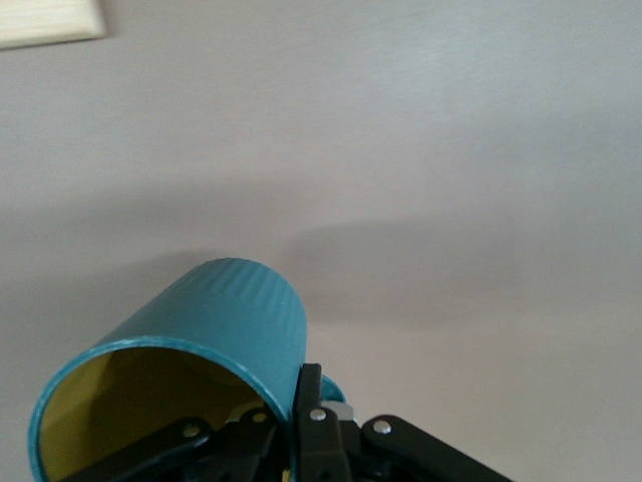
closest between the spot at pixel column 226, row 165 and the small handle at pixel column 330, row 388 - The small handle at pixel column 330, row 388
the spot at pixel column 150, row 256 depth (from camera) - 0.289m
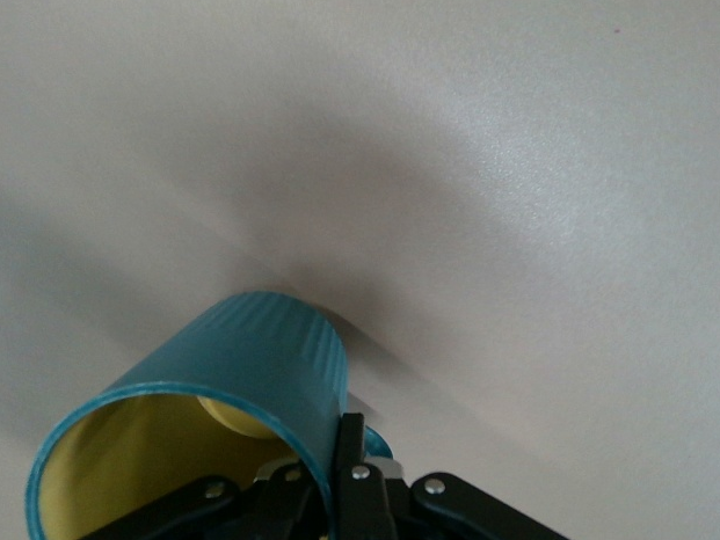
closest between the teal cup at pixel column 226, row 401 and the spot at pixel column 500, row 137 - The teal cup at pixel column 226, row 401
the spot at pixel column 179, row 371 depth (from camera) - 0.121m
